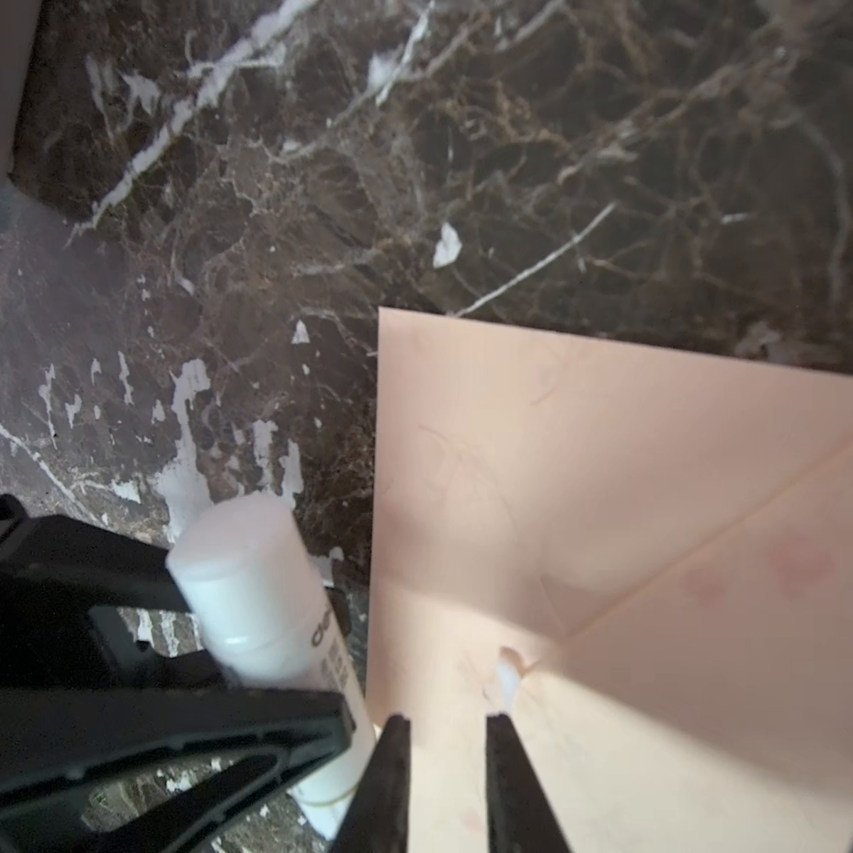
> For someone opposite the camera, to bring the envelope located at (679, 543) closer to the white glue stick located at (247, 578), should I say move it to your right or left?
Right
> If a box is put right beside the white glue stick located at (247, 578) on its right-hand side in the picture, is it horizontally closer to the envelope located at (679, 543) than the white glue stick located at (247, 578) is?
Yes
